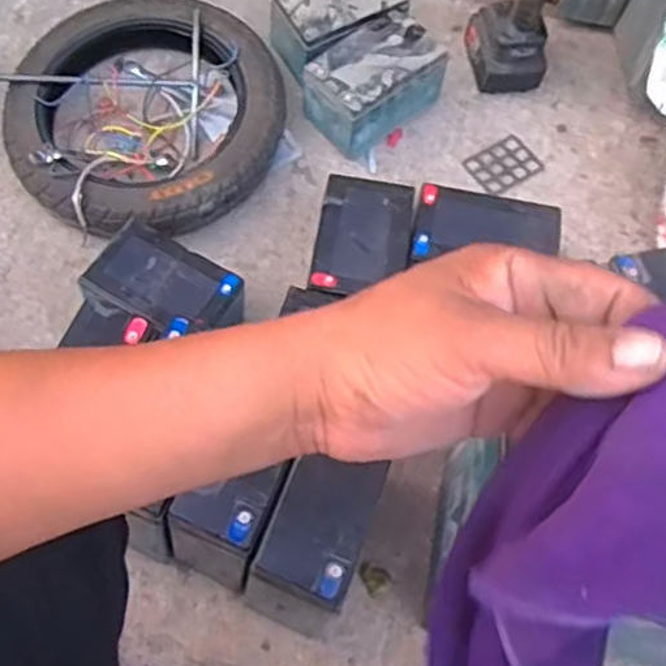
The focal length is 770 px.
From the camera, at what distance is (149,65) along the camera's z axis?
101.4 cm

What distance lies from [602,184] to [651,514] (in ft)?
2.572

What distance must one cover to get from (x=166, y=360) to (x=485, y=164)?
78.1 cm

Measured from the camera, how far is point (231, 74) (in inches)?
37.68

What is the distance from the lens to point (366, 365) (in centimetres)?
29.7

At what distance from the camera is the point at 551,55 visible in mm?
1079

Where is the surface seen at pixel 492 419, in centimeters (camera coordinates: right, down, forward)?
(6.5, 3.5, 35.2)

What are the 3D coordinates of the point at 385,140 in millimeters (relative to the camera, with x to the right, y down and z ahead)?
(62, -255, 1015)

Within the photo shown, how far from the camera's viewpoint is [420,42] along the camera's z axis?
950 mm

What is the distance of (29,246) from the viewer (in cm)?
90.2

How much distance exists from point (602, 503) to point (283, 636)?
0.527m

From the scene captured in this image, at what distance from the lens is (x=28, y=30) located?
3.432 feet

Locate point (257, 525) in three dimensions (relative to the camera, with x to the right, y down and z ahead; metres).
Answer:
(-0.064, 0.150, 0.623)

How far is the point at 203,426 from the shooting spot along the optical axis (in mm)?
309

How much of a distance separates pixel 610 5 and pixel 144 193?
66.8 centimetres

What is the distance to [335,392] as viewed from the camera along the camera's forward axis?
30.6 cm
